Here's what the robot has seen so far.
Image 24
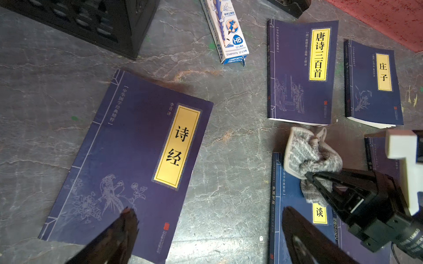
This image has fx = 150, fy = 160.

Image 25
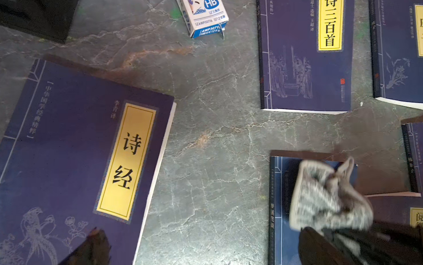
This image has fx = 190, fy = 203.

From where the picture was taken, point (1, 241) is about 5.7 inches away.
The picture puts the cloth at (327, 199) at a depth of 9.1 inches.
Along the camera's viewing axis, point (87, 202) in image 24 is 6.3 inches out.
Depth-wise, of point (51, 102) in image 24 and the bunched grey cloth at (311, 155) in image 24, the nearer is point (51, 102) in image 24.
